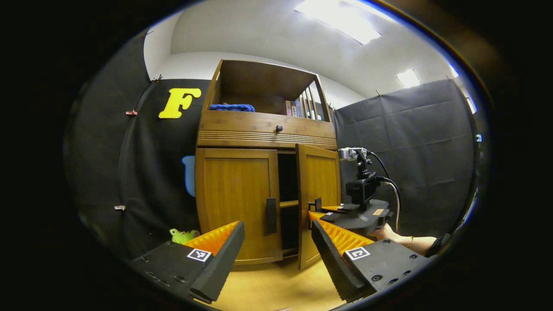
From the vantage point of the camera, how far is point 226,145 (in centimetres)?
44.1

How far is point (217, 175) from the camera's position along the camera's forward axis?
16.55 inches

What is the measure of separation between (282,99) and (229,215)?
985 mm

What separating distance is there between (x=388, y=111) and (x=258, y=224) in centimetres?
148.8

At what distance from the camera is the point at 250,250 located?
40.6cm

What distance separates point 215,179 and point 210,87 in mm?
466

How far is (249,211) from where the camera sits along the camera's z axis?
1.420ft

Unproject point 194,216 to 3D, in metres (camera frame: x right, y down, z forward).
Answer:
(-0.507, 0.427, 0.687)

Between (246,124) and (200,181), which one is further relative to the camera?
(246,124)

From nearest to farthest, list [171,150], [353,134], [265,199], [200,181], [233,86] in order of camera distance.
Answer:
[200,181] → [265,199] → [171,150] → [233,86] → [353,134]

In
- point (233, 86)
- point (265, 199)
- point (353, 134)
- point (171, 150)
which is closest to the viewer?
point (265, 199)

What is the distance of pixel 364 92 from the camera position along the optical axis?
2.470 metres

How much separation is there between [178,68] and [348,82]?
10.168 ft

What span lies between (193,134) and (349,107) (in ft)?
5.296

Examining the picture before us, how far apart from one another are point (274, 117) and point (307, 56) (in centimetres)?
236.4

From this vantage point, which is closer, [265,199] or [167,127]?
[265,199]

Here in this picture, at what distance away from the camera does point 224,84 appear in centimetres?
78.3

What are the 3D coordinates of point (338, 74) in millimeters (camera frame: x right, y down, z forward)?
(1267, -1899, 2114)

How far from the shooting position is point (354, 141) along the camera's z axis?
128.8 centimetres

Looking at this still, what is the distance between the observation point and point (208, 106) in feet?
1.598

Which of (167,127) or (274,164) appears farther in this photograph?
(167,127)

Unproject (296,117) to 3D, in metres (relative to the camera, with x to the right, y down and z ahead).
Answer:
(0.089, -0.187, 0.555)

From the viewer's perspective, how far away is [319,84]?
740 millimetres
